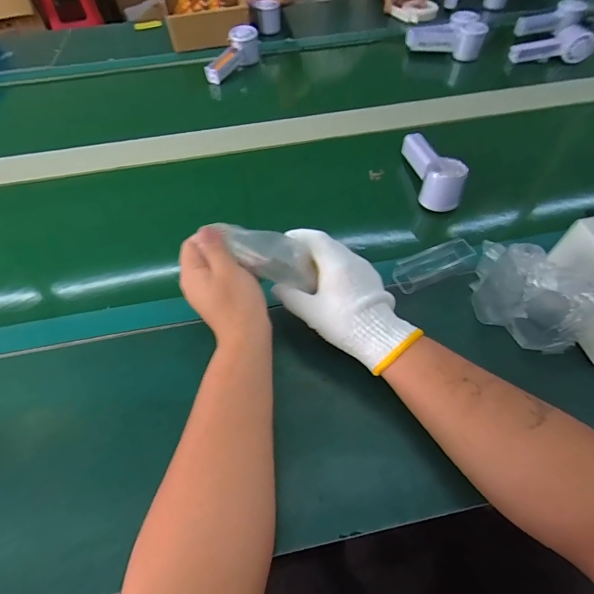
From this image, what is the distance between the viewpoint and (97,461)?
0.495 metres

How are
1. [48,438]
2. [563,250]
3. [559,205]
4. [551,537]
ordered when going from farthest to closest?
[559,205]
[48,438]
[563,250]
[551,537]

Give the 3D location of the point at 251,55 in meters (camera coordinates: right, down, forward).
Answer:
(-0.101, -0.532, 0.810)

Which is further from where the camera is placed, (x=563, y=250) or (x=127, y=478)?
(x=127, y=478)

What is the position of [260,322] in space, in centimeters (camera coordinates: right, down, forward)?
(-3.7, 2.5, 36.6)

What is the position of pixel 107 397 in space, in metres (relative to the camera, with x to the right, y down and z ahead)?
(-0.270, 0.144, 0.524)

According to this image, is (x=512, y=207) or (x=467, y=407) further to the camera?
(x=512, y=207)

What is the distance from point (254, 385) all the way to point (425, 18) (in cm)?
100.5

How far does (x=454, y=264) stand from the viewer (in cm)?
50.0

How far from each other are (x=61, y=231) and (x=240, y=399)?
0.624 m

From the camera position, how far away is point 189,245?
0.386 meters

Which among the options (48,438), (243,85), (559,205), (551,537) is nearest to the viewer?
(551,537)

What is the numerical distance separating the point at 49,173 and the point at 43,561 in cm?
63.9

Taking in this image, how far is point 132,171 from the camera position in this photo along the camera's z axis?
2.410 ft

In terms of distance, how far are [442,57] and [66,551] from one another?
3.659 ft

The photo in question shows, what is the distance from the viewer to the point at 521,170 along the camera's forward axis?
760 mm

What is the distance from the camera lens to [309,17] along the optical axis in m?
1.329

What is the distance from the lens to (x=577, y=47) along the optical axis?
0.729 m

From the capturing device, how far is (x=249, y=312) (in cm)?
35.6

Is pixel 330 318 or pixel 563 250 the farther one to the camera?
pixel 563 250

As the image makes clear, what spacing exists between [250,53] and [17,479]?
0.868 metres

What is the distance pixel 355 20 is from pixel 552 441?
1.400 meters

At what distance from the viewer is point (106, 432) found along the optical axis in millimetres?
511
